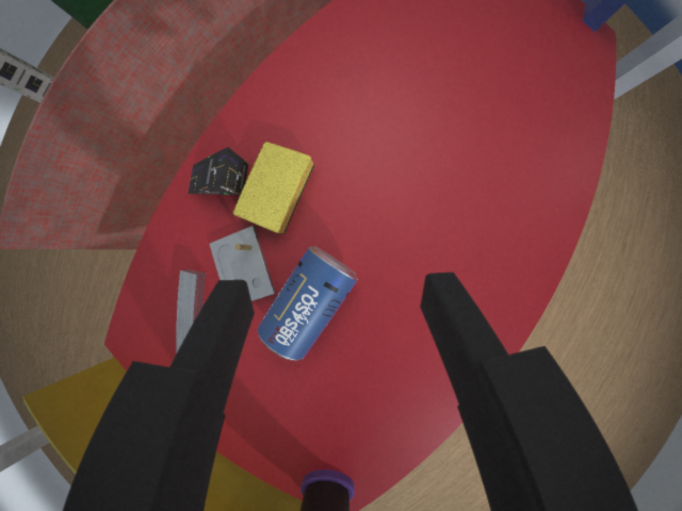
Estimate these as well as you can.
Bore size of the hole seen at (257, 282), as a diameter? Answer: approximately 1.3 centimetres
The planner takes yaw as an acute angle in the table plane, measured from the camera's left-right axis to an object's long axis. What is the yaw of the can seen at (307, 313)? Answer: approximately 56°
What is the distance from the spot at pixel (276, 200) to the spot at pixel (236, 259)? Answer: approximately 9.8 centimetres
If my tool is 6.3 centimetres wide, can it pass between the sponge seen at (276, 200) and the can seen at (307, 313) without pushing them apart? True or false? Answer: false
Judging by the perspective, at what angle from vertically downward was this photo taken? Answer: approximately 3°
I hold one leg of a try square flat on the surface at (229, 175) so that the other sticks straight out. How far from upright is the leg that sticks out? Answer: approximately 90°
